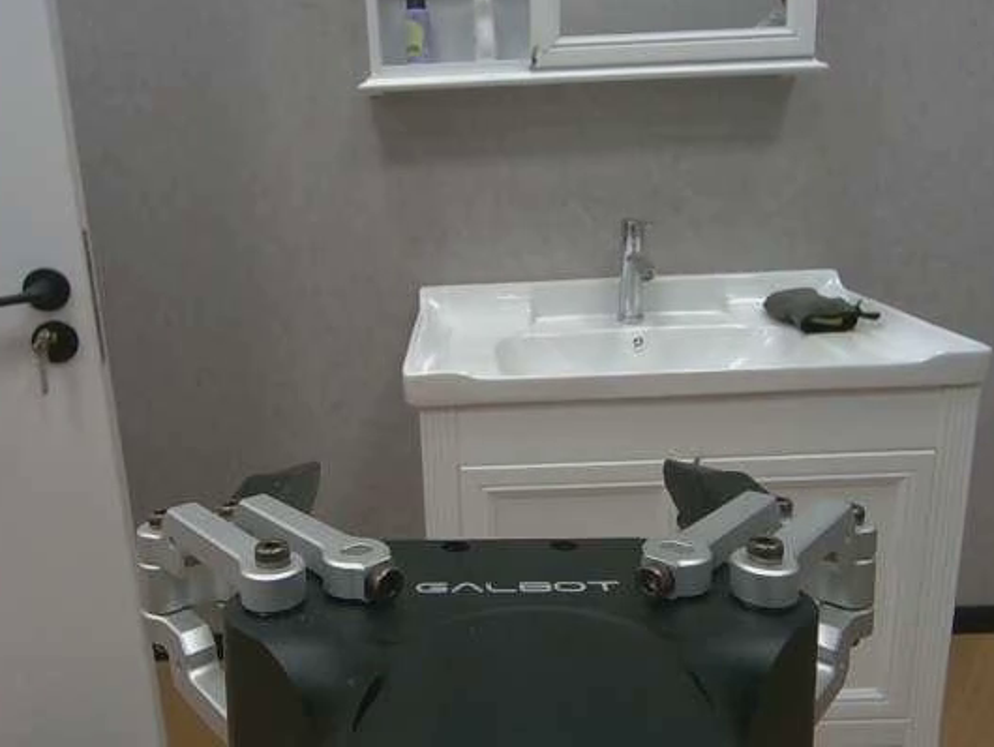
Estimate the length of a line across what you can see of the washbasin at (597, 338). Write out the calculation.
Physical span ~ 77.4 cm
Endpoints: (410, 346), (933, 326)
Span in the image = sqrt((933 - 410)**2 + (346 - 326)**2) = 523 px
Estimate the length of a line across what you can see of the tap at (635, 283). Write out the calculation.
Physical span ~ 19.0 cm
Endpoints: (634, 324), (639, 221)
Span in the image = sqrt((639 - 634)**2 + (324 - 221)**2) = 103 px
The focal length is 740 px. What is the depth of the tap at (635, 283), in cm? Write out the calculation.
Distance from the camera = focal length * physical span / span in the image = 740 * 19.0 / 103 = 136.5 cm
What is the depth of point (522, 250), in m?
1.402
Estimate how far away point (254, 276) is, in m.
1.415
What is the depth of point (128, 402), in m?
1.425
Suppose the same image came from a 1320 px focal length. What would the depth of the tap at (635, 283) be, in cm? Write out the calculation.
Distance from the camera = focal length * physical span / span in the image = 1320 * 19.0 / 103 = 243.5 cm
